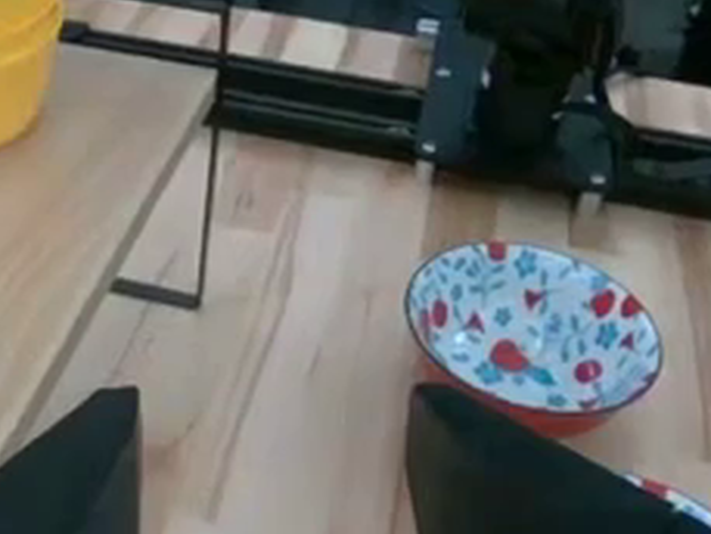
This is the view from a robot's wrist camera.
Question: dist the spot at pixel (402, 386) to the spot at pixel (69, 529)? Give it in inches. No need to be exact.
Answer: about 18 in

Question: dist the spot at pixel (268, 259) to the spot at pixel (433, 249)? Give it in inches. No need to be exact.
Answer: about 4 in

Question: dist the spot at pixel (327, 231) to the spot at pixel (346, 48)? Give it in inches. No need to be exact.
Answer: about 10 in

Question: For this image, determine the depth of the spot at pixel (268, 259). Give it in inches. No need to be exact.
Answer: about 24 in

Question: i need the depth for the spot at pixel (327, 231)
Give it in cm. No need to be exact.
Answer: about 63 cm

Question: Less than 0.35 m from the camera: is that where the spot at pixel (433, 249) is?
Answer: no

